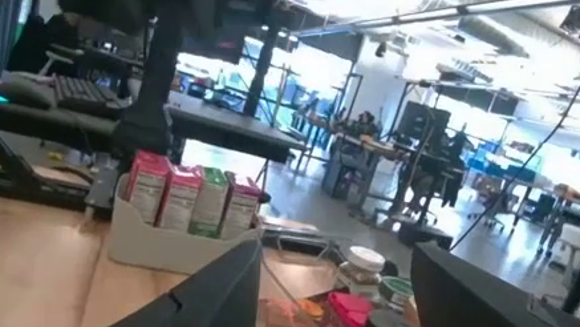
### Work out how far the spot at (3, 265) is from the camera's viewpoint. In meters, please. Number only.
0.459

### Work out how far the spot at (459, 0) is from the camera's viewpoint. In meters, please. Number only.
4.436

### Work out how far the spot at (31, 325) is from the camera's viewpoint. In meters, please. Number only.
0.383

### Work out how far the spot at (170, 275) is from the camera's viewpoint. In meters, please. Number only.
0.547

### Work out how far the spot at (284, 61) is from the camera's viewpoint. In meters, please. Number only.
5.154

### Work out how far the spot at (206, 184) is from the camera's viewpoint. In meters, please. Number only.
0.578

